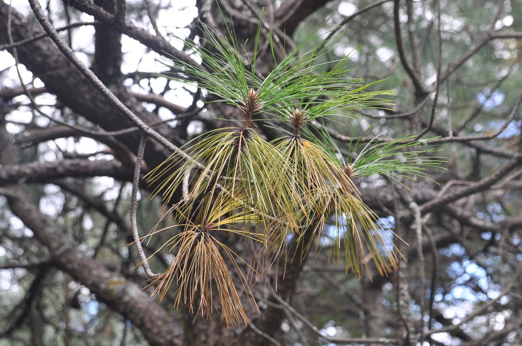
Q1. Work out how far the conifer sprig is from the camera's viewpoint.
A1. Around 75.5 centimeters

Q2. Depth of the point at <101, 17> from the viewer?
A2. Around 101.8 centimeters

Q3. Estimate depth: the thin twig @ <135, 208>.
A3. Around 79.9 centimeters

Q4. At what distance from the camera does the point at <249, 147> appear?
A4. Around 75.4 centimeters

